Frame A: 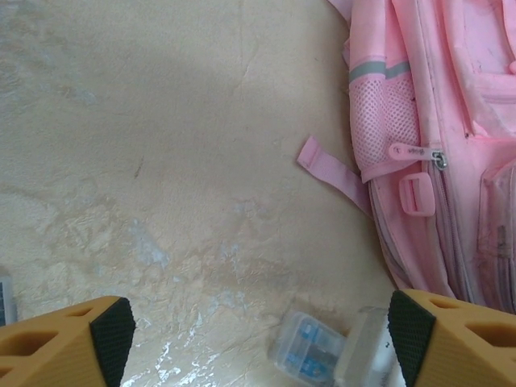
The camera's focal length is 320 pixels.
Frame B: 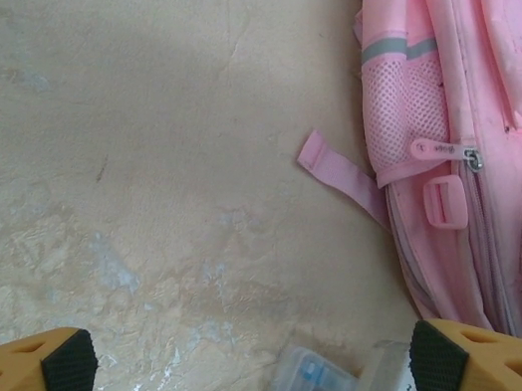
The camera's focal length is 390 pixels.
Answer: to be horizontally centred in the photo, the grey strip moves left.
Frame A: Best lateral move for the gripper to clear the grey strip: left.
